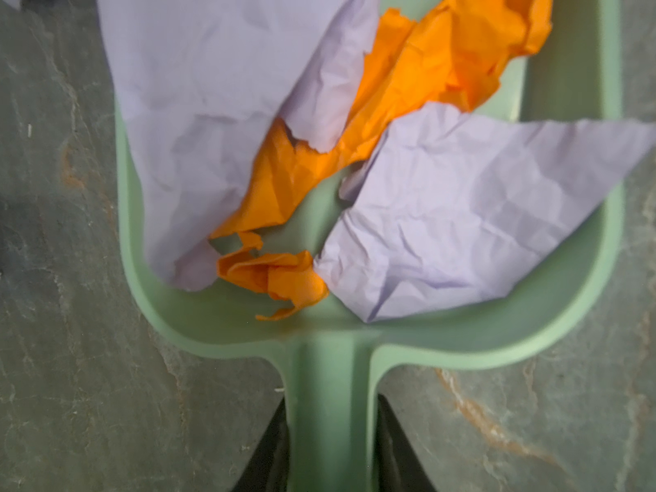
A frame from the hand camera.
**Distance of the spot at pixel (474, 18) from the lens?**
about 2.8 inches

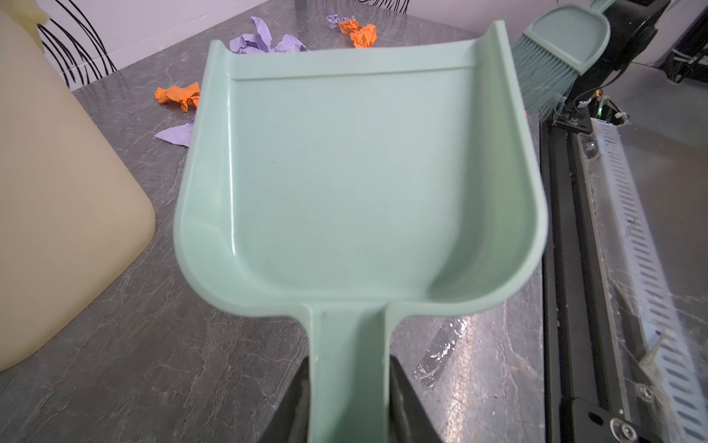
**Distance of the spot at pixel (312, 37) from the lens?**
about 22.2 inches

